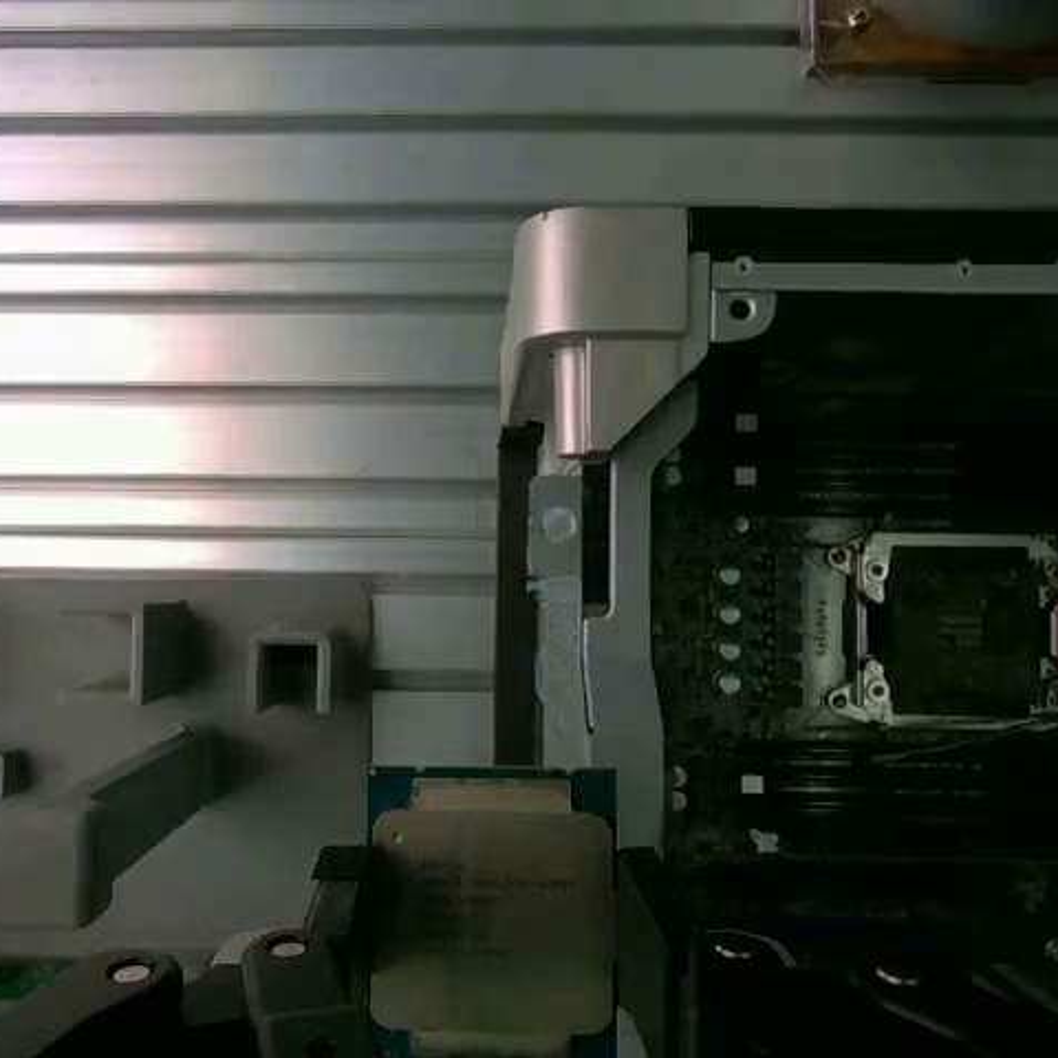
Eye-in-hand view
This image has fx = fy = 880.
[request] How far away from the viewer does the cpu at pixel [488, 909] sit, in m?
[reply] 0.152 metres
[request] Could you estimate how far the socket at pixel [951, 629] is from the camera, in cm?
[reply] 33.6 centimetres
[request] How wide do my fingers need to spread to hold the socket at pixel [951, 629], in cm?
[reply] 7.4 centimetres
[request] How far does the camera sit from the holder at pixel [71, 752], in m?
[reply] 0.358 metres
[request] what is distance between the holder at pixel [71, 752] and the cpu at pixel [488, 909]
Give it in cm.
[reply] 26.2 centimetres
